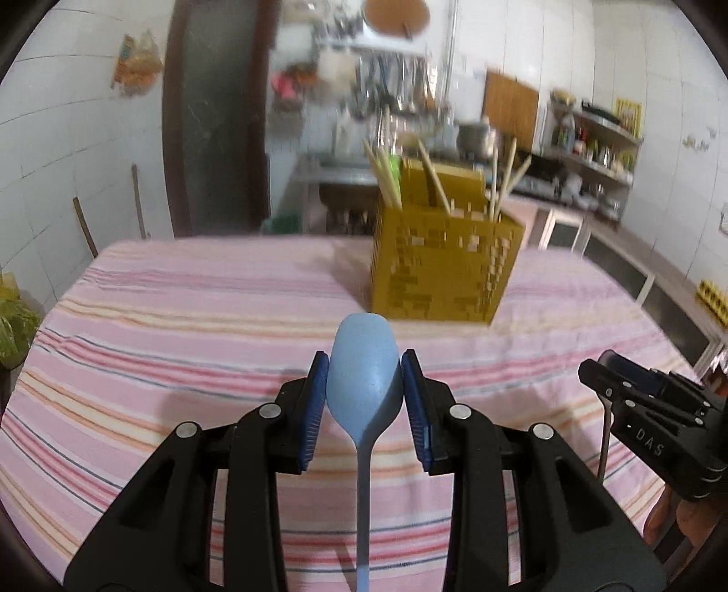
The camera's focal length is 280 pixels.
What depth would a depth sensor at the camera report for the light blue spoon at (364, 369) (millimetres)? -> 109 mm
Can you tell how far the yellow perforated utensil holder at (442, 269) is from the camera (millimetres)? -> 277 mm
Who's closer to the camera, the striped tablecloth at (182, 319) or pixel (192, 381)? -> pixel (192, 381)
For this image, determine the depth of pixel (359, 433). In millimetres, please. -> 95 mm
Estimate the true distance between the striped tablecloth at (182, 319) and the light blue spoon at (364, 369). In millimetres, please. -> 250 mm
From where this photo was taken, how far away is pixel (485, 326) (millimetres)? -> 314 mm
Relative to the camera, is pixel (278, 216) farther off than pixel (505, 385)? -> yes
